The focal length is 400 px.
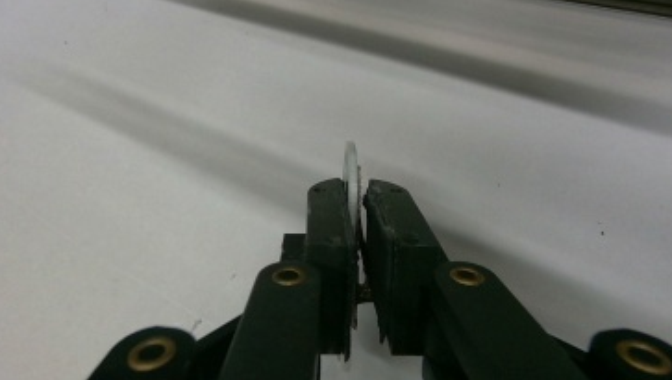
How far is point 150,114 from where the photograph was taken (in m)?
0.17

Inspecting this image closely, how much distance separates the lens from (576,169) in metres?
0.12

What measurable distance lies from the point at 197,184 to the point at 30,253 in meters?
0.07

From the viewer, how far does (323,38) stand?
0.541ft

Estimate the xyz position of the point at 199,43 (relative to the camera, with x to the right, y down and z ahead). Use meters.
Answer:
(-0.061, -0.066, 0.178)

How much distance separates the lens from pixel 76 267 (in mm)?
140

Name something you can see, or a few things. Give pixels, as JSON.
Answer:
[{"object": "thin clear disc", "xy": [350, 165]}]

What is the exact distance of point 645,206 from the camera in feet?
0.38

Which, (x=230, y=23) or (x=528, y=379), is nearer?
(x=528, y=379)

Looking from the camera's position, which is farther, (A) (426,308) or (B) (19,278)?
(B) (19,278)

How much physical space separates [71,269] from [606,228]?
6.84 inches

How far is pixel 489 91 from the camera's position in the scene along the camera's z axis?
0.14m

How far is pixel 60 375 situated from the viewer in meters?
0.12

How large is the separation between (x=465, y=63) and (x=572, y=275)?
79mm

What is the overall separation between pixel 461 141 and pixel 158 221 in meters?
0.11

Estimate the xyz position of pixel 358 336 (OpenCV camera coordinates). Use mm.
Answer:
(6, 38, 104)

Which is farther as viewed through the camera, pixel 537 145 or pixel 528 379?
pixel 537 145

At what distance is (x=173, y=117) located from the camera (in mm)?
162
